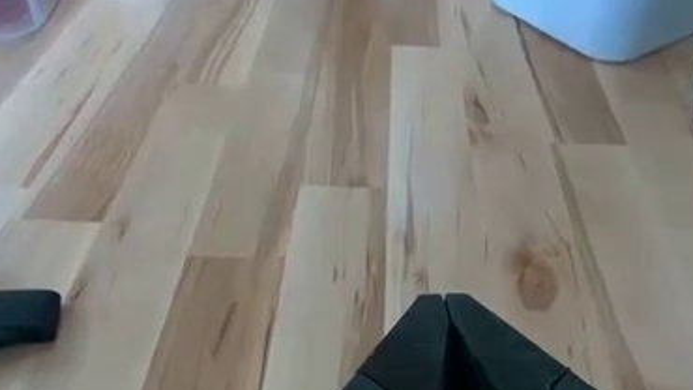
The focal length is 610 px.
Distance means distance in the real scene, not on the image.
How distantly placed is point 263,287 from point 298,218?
1.71 inches

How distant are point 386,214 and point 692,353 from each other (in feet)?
0.468

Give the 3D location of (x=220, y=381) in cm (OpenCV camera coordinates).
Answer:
(-4.6, 6.9, 22.6)

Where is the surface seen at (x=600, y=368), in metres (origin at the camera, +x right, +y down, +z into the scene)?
(0.098, 0.067, 0.224)

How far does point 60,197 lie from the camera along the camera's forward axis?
0.990 ft

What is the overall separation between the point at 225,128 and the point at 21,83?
0.442 ft

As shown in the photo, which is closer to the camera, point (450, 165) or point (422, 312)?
point (422, 312)

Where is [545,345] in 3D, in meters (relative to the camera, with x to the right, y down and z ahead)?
(0.079, 0.059, 0.232)

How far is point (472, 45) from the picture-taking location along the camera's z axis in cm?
40.9

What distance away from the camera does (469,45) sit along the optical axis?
40.9cm

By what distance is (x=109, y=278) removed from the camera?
0.264 meters

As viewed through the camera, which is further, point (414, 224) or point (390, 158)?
point (390, 158)

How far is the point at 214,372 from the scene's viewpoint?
0.228 meters

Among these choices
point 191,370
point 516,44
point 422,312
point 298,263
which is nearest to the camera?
point 422,312

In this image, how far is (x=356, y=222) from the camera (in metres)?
0.286

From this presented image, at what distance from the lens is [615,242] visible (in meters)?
0.272

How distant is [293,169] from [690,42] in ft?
0.986

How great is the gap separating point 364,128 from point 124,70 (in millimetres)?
159

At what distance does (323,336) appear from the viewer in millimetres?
239

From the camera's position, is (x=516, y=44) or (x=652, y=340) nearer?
(x=652, y=340)

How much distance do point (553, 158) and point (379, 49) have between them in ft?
0.477

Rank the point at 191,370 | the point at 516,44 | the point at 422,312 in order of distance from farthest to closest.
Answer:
the point at 516,44
the point at 191,370
the point at 422,312

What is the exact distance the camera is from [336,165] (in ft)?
1.040
